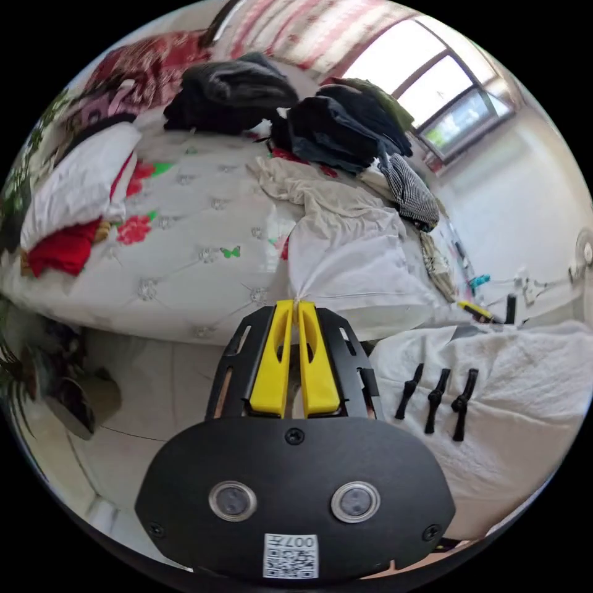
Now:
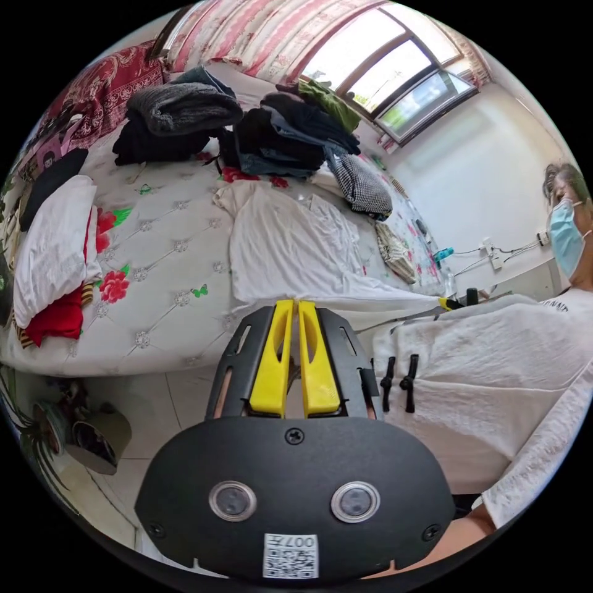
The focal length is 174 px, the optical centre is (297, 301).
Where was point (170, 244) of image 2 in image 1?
[208, 201]
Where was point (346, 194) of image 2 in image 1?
[395, 195]
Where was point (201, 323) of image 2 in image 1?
[224, 287]
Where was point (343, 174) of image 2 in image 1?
[393, 175]
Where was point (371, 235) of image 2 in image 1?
[416, 244]
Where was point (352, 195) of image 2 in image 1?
[402, 197]
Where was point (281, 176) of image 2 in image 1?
[331, 167]
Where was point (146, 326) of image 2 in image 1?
[157, 277]
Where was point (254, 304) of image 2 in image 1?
[291, 280]
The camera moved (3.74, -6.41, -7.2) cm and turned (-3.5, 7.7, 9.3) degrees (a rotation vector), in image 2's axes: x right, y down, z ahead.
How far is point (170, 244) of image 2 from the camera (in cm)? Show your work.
Match in image 1: (208, 201)
Lens distortion: too large to triangulate
Estimated depth ≈ 34.9 cm
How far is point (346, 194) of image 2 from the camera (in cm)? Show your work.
Match in image 1: (395, 195)
Lens distortion: too large to triangulate
Estimated depth ≈ 70.3 cm
